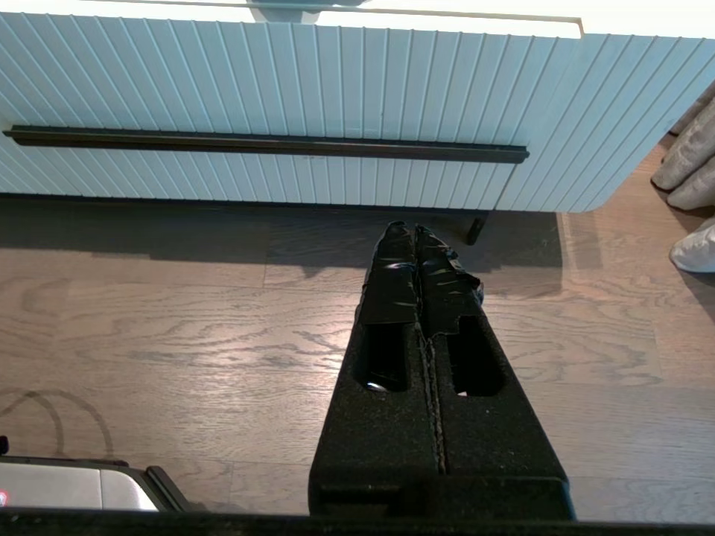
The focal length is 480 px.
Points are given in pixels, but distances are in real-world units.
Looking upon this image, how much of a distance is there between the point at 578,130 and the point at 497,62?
14.5cm

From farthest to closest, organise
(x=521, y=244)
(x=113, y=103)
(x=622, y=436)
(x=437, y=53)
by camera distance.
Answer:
(x=521, y=244), (x=622, y=436), (x=113, y=103), (x=437, y=53)

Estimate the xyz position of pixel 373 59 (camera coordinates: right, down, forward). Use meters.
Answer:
(0.015, -0.195, 0.447)

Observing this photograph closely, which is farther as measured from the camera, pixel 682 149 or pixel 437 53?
pixel 682 149

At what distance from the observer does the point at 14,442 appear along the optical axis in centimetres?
67.9

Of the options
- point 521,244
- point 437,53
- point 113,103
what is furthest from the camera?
point 521,244

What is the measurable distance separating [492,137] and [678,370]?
476 mm

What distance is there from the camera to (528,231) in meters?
0.80

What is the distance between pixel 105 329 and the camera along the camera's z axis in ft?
2.46

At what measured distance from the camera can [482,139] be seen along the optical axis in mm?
541

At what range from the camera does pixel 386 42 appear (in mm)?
428

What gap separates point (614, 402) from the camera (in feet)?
2.25

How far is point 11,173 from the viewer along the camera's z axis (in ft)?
2.14

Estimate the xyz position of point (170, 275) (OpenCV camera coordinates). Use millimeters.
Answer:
(-303, 12, 785)

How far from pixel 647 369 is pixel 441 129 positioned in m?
0.49

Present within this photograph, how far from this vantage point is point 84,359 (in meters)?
0.73

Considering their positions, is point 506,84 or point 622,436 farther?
point 622,436

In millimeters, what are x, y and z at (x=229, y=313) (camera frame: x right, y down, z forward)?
(-200, 71, 755)

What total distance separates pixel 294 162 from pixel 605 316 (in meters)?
0.53

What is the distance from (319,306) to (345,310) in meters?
0.04

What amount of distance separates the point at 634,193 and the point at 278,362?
673 millimetres

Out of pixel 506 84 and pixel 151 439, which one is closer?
pixel 506 84

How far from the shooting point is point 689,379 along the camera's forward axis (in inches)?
27.41
